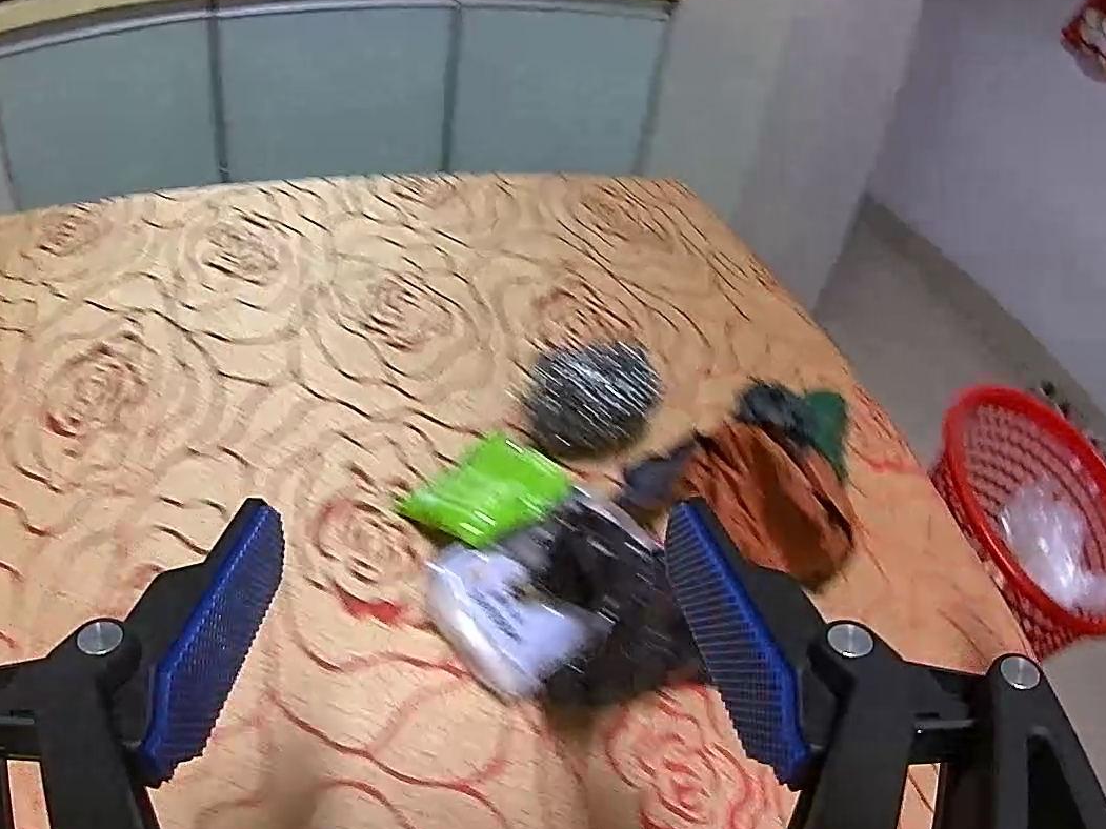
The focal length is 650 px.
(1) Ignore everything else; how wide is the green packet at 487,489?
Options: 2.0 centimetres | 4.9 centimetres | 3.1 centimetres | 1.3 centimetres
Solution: 4.9 centimetres
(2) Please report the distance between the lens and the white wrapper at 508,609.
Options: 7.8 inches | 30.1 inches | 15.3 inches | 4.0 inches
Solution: 7.8 inches
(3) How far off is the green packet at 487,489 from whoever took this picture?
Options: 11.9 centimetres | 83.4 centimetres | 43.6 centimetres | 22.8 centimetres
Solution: 22.8 centimetres
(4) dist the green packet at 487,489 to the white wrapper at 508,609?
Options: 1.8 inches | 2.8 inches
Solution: 1.8 inches
